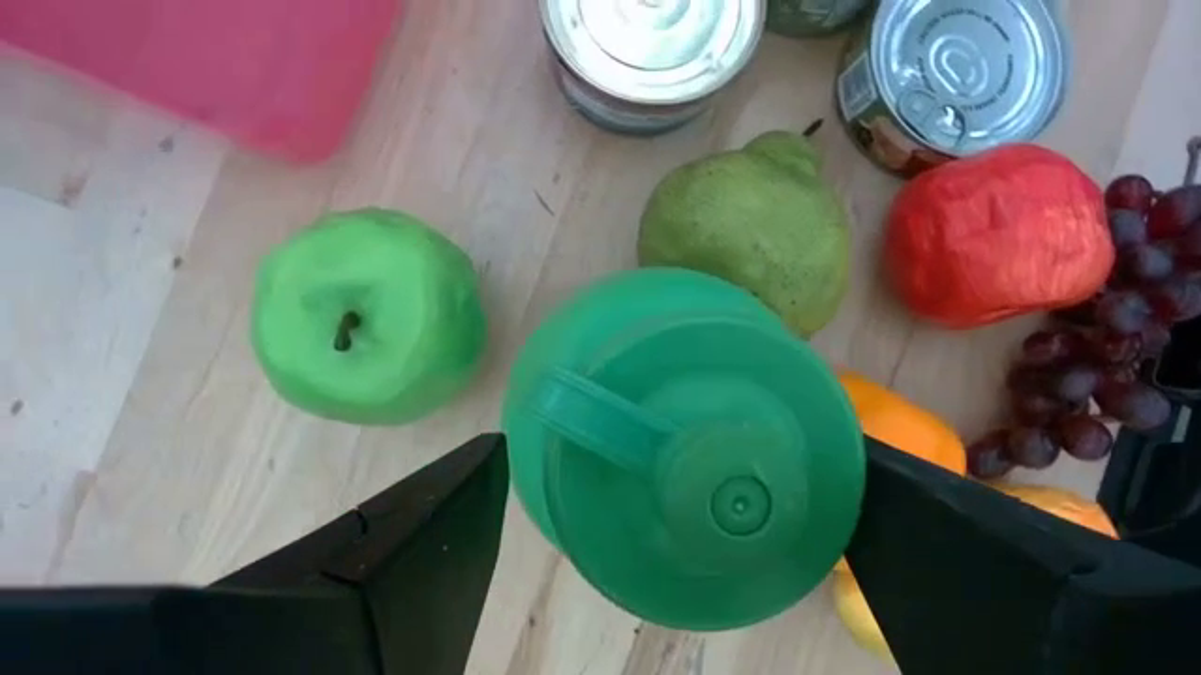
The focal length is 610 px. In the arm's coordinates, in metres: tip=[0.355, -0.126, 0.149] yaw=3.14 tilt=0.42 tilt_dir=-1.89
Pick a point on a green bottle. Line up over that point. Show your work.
Green bottle: pixel (685, 441)
Spot straight below the gripper: (661, 450)
Offset right in the picture ~ -0.003 m
Offset up in the picture ~ 0.005 m
Picture right, in the arm's axes = (cos(yaw), sin(yaw)) = (cos(3.14), sin(3.14)) = (-1.000, 0.002)
Picture up, in the arm's axes = (-sin(yaw), cos(yaw)) = (-0.002, -1.000)
Move = offset right * picture right + offset up * picture up = -0.003 * (-1.000, 0.002) + 0.005 * (-0.002, -1.000) = (0.003, -0.005) m
Goal = tip + move = (0.355, -0.126) + (0.003, -0.005) = (0.358, -0.131) m
Length of the move = sqrt(0.003**2 + (-0.005)**2) = 0.006 m
Lined up already (within 0.02 m)? 0.006 < 0.02, so yes
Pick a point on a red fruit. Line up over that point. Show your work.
Red fruit: pixel (993, 237)
Spot straight below the gripper: (661, 450)
Offset right in the picture ~ 0.137 m
Offset up in the picture ~ 0.060 m
Picture right, in the arm's axes = (cos(yaw), sin(yaw)) = (cos(3.14), sin(3.14)) = (-1.000, 0.002)
Picture up, in the arm's axes = (-sin(yaw), cos(yaw)) = (-0.002, -1.000)
Move = offset right * picture right + offset up * picture up = 0.137 * (-1.000, 0.002) + 0.060 * (-0.002, -1.000) = (-0.137, -0.060) m
Goal = tip + move = (0.355, -0.126) + (-0.137, -0.060) = (0.218, -0.186) m
Length of the move = sqrt((-0.137)**2 + (-0.060)**2) = 0.150 m
Lined up already (within 0.02 m)? 0.150 >= 0.02, so no
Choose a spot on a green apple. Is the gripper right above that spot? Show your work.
Green apple: pixel (366, 338)
Spot straight below the gripper: (661, 450)
Offset right in the picture ~ -0.072 m
Offset up in the picture ~ 0.025 m
Picture right, in the arm's axes = (cos(yaw), sin(yaw)) = (cos(3.14), sin(3.14)) = (-1.000, 0.002)
Picture up, in the arm's axes = (-sin(yaw), cos(yaw)) = (-0.002, -1.000)
Move = offset right * picture right + offset up * picture up = -0.072 * (-1.000, 0.002) + 0.025 * (-0.002, -1.000) = (0.072, -0.025) m
Goal = tip + move = (0.355, -0.126) + (0.072, -0.025) = (0.427, -0.151) m
Length of the move = sqrt(0.072**2 + (-0.025)**2) = 0.076 m
Lined up (within 0.02 m)? 0.076 >= 0.02, so no
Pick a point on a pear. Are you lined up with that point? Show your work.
Pear: pixel (745, 214)
Spot straight below the gripper: (661, 450)
Offset right in the picture ~ 0.048 m
Offset up in the picture ~ 0.066 m
Picture right, in the arm's axes = (cos(yaw), sin(yaw)) = (cos(3.14), sin(3.14)) = (-1.000, 0.002)
Picture up, in the arm's axes = (-sin(yaw), cos(yaw)) = (-0.002, -1.000)
Move = offset right * picture right + offset up * picture up = 0.048 * (-1.000, 0.002) + 0.066 * (-0.002, -1.000) = (-0.048, -0.066) m
Goal = tip + move = (0.355, -0.126) + (-0.048, -0.066) = (0.307, -0.192) m
Length of the move = sqrt((-0.048)**2 + (-0.066)**2) = 0.082 m
Lined up (within 0.02 m)? 0.082 >= 0.02, so no
